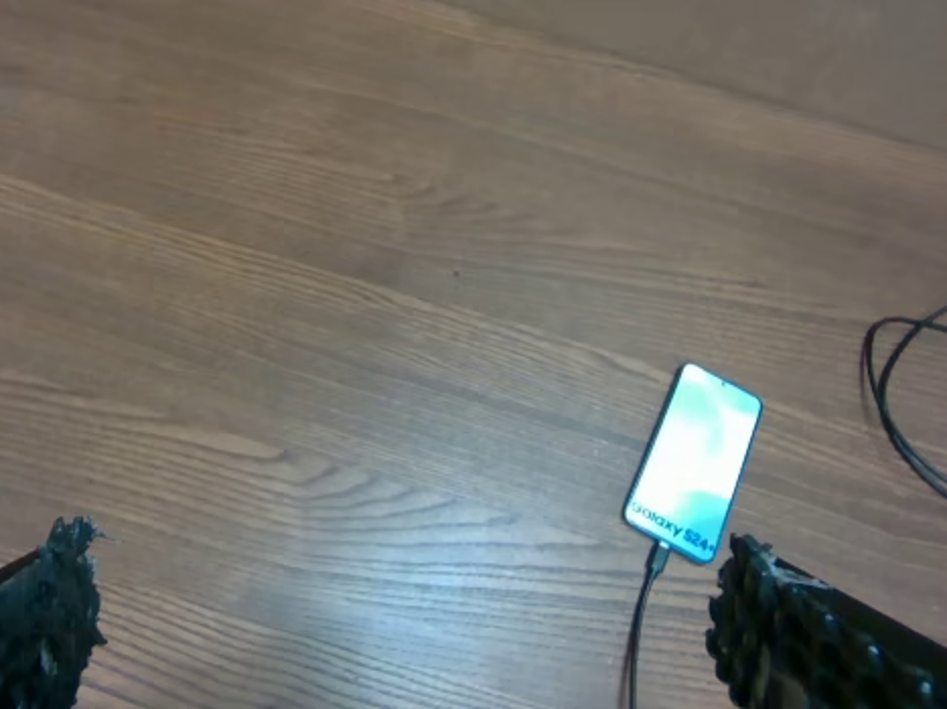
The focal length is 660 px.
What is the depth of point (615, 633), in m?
0.48
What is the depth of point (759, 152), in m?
0.71
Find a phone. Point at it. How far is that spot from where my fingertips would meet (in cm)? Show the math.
Where the fingertips would meet: pixel (409, 578), depth: about 9.5 cm
Phone: pixel (704, 434), depth: about 55.2 cm
Forward = object depth - fingertip depth = 55.2 - 9.5 = 45.7 cm
Right of the fingertips: about 24.3 cm
Down from the fingertips: about 4.1 cm
Total distance = sqrt(forward^2 + right^2 + down^2) = sqrt(45.7^2 + 24.3^2 + 4.1^2) = 51.9 cm
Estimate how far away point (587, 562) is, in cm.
49.8
